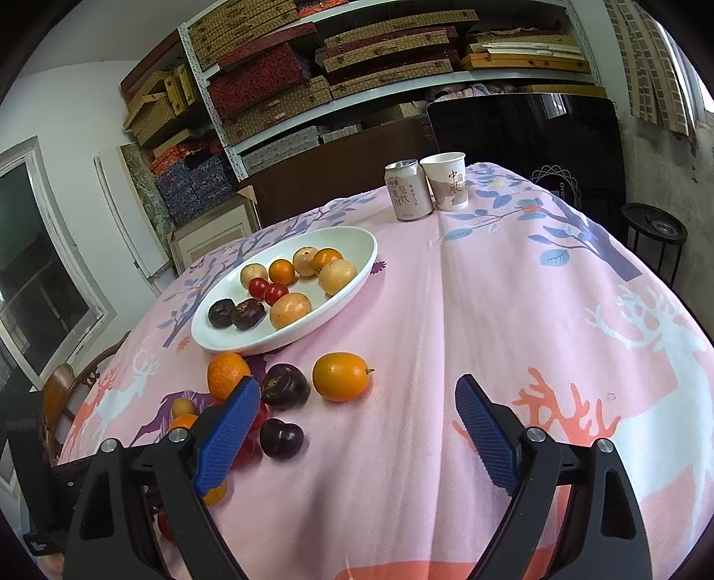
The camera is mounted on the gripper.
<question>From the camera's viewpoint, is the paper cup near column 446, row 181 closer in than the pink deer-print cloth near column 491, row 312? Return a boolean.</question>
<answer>false</answer>
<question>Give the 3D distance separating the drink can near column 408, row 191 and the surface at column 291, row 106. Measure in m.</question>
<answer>0.946m</answer>
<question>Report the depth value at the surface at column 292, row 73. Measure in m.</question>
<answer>0.787m</answer>
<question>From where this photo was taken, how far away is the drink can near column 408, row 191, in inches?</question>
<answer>15.2in</answer>
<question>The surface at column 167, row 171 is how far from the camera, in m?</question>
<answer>1.186m</answer>
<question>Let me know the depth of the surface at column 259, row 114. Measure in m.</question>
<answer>0.949m</answer>
